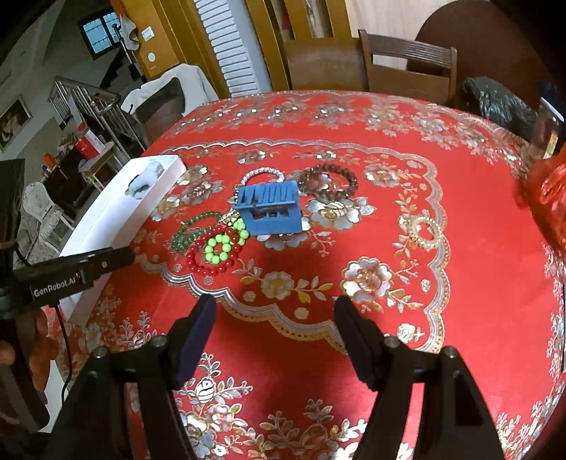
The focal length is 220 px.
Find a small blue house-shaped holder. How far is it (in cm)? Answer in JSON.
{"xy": [268, 208], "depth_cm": 21.6}
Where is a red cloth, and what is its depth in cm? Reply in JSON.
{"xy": [276, 389], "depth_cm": 14.8}
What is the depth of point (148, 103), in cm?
84.3
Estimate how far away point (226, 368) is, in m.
0.166
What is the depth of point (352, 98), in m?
0.397
